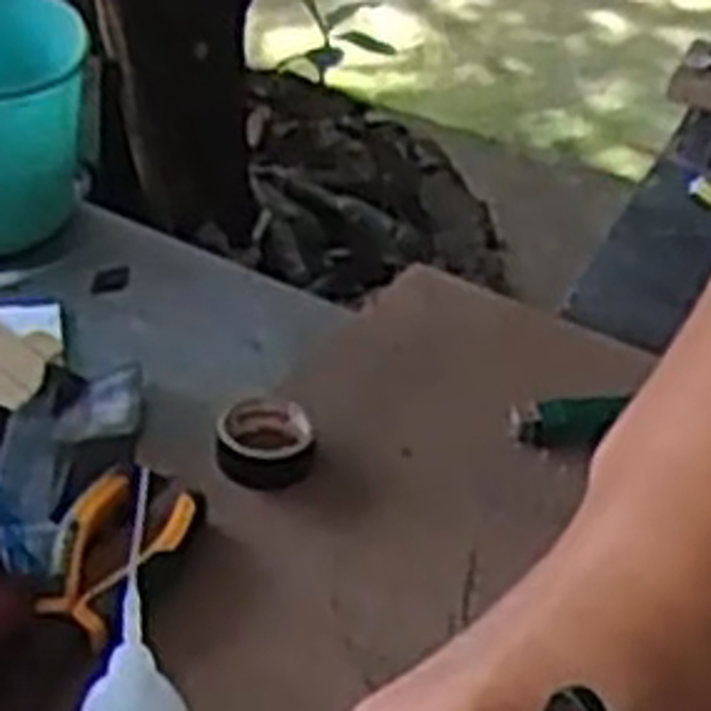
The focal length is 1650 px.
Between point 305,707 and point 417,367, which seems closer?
point 305,707

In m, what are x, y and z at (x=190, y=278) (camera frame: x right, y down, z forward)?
(-0.089, -0.041, 0.895)

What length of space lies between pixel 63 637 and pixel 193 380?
0.714ft

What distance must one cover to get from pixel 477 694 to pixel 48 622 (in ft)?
1.13

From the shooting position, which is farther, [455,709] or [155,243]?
[155,243]

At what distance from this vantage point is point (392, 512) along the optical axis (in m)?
0.72

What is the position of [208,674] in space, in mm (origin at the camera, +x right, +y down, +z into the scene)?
(-59, 127, 651)

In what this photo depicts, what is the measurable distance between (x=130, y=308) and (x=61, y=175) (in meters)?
0.08

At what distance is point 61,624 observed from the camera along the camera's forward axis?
2.065 ft

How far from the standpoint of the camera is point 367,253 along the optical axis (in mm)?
2036

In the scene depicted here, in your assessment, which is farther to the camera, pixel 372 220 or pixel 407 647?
pixel 372 220

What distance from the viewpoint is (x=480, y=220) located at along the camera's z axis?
218.8 cm

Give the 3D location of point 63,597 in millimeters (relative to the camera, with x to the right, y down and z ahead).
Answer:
(-115, 95, 642)

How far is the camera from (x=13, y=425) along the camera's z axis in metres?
0.73

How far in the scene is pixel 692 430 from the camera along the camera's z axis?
0.36 m

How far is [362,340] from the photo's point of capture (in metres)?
0.83

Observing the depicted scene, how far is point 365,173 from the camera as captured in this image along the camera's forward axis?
2146 mm

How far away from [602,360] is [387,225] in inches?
48.88

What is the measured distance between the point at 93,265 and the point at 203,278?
5.8 centimetres

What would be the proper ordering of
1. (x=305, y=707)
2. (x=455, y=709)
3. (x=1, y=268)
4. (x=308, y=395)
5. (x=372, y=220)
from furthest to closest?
(x=372, y=220), (x=1, y=268), (x=308, y=395), (x=305, y=707), (x=455, y=709)

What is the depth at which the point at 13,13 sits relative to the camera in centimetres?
88.6

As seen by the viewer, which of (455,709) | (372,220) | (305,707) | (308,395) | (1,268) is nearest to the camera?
(455,709)

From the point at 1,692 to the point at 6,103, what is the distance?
342 millimetres
